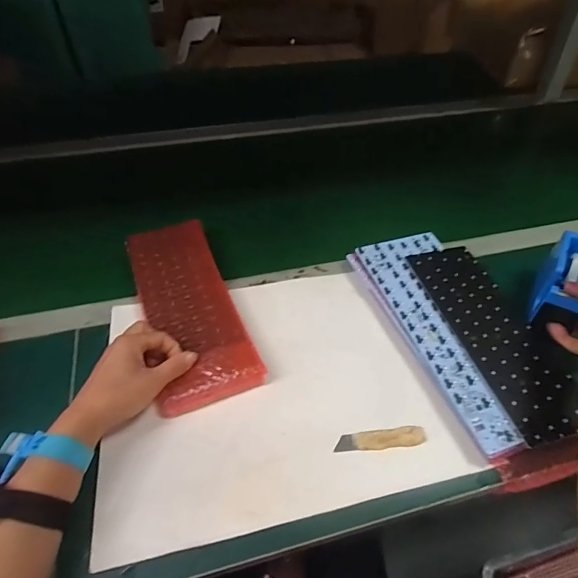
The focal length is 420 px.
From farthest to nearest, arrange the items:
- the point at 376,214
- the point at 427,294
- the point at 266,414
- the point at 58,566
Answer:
the point at 376,214 > the point at 427,294 > the point at 266,414 > the point at 58,566

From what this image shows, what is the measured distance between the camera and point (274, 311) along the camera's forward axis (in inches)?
20.26

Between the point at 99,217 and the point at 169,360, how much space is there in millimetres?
601

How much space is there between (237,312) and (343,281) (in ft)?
0.488

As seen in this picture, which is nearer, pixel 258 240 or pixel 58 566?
pixel 58 566

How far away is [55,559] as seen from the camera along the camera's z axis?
13.21 inches

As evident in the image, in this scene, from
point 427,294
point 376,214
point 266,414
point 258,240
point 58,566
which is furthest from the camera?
point 376,214

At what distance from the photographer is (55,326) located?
1.778 ft

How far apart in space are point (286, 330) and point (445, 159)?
658mm

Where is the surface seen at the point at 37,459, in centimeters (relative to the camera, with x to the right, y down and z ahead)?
(-20.5, 14.2, 35.4)

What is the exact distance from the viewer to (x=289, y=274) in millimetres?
583

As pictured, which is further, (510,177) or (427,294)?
(510,177)

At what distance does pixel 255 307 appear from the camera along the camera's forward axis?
520 millimetres

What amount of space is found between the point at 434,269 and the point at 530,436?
239 millimetres

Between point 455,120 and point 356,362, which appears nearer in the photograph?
point 356,362

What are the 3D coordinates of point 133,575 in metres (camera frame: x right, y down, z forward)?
(-0.128, 0.237, 0.342)

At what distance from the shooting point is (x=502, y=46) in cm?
114.3

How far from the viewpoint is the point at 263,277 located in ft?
1.961

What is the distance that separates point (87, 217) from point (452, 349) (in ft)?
2.567

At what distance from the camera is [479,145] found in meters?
0.940

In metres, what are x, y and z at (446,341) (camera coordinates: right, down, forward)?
(0.180, 0.061, 0.465)

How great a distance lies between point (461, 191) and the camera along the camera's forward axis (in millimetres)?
960

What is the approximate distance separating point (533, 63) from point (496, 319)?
0.831 m
